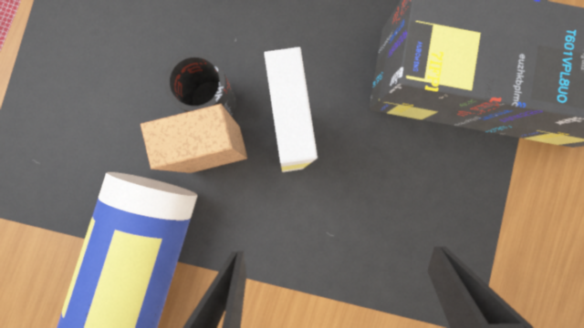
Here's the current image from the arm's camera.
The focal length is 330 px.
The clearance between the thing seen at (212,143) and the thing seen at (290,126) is 23 mm.
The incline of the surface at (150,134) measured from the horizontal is 1 deg.
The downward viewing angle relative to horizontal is 87 deg.
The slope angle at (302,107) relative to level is 1 deg.
